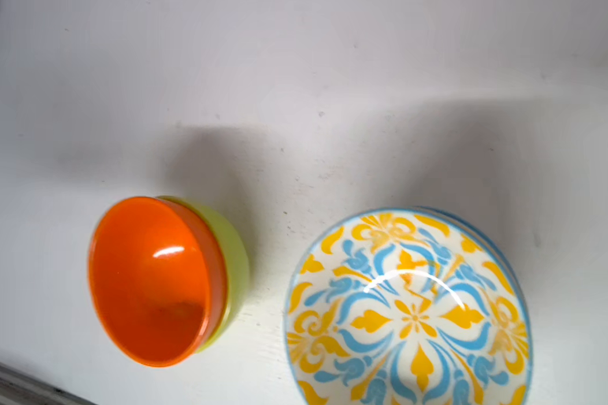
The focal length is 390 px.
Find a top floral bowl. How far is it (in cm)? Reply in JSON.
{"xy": [406, 311], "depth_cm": 22.9}
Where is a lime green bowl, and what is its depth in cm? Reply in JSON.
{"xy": [236, 260], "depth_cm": 28.3}
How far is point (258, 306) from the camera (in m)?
0.33
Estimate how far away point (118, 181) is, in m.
0.37
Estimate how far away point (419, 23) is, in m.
0.26
